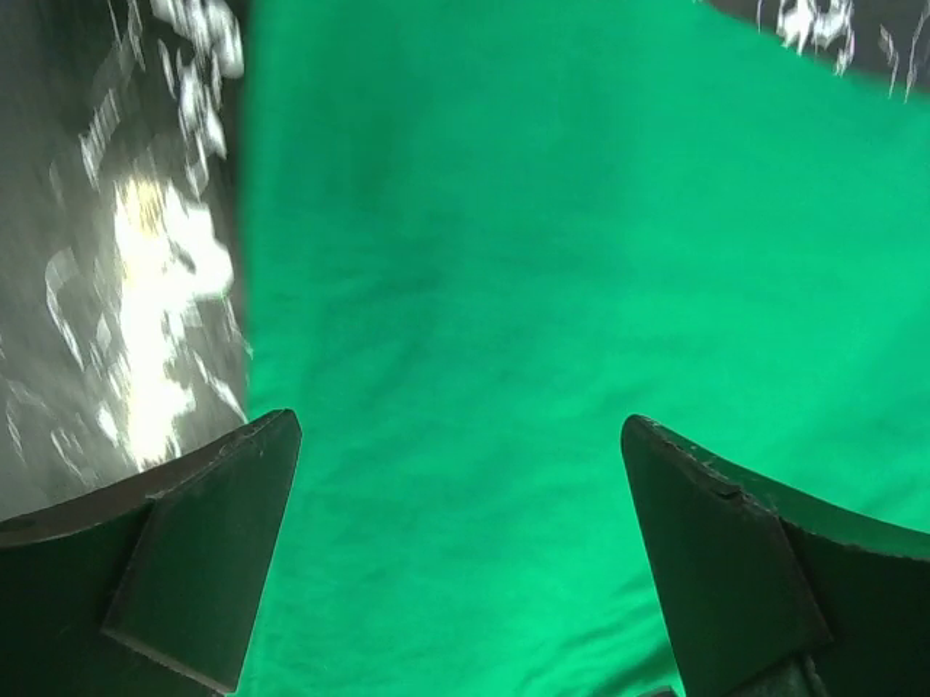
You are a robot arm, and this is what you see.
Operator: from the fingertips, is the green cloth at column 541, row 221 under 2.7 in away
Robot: nope
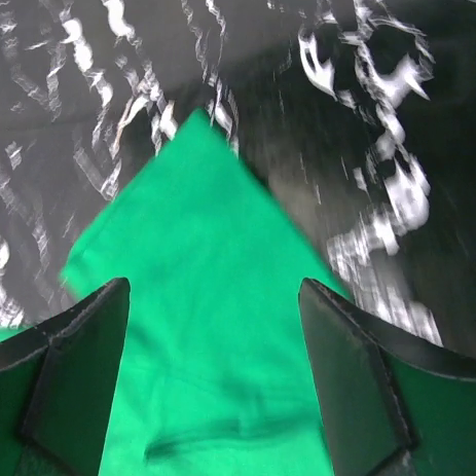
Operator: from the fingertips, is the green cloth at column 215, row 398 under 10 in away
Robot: yep
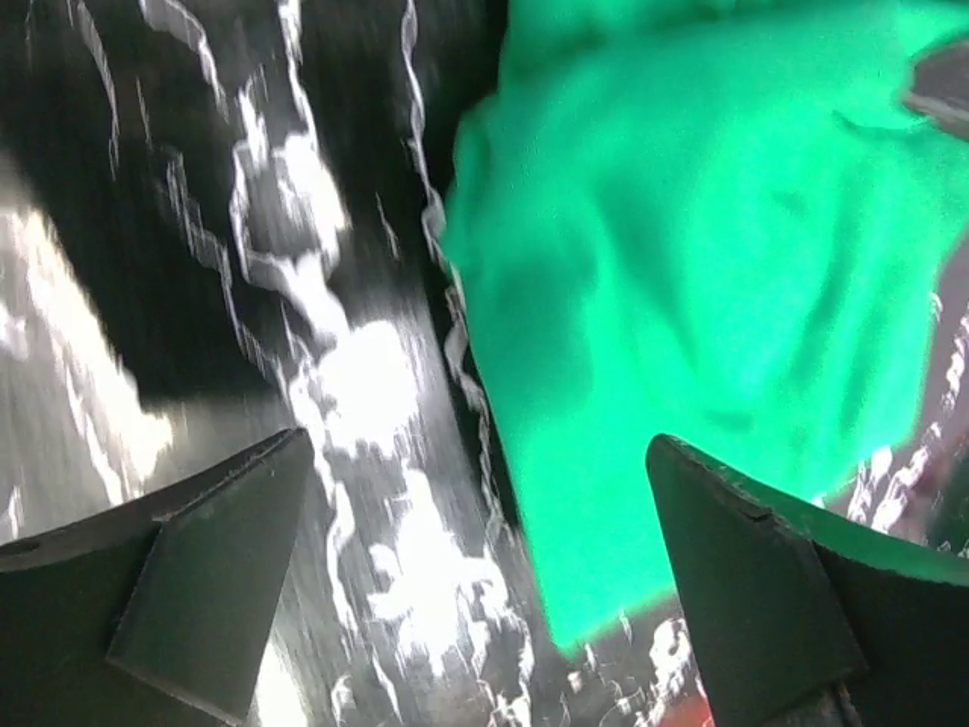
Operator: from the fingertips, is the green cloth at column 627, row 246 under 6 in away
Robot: yep
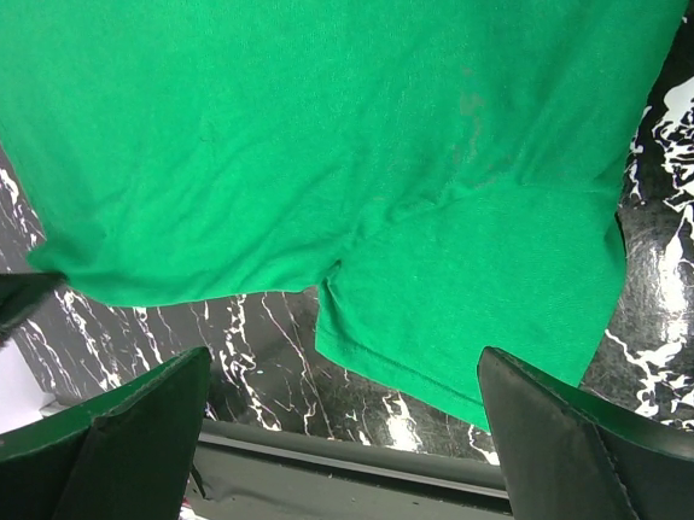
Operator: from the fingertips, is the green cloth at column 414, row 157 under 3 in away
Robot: nope
